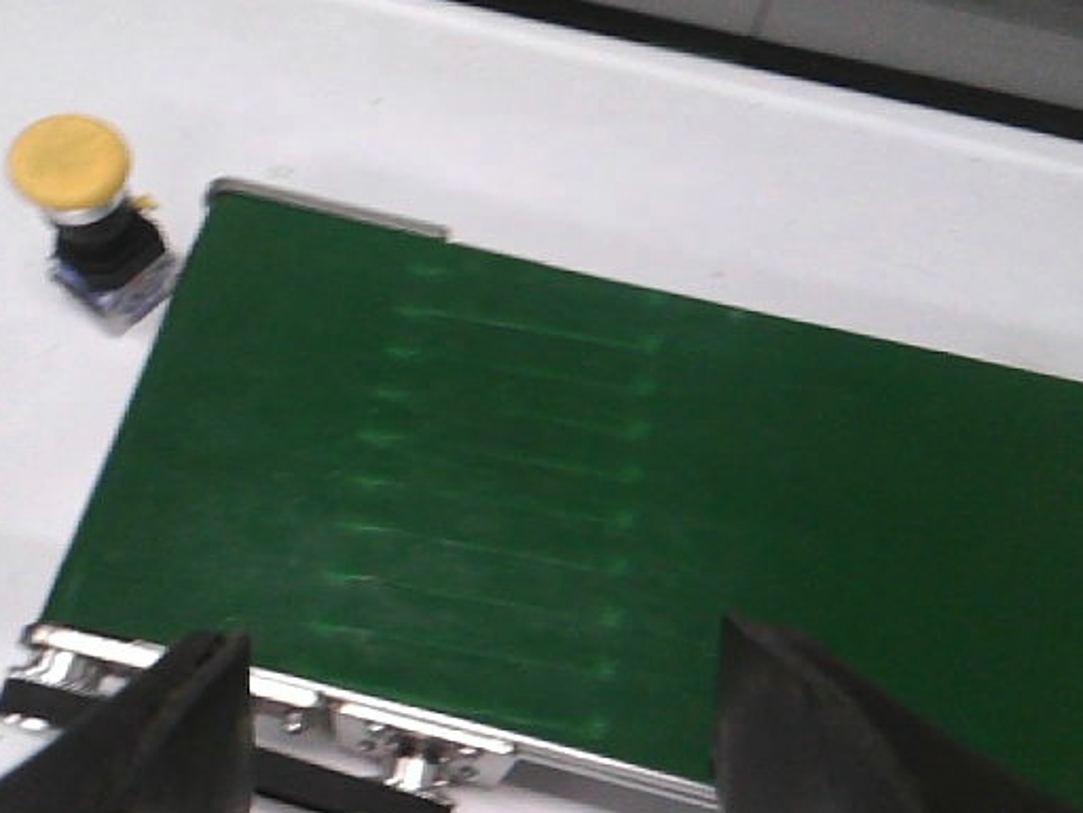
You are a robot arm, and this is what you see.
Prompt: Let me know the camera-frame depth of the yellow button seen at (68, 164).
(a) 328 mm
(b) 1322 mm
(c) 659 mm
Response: a

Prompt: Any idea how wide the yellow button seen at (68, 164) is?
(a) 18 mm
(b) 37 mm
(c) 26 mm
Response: b

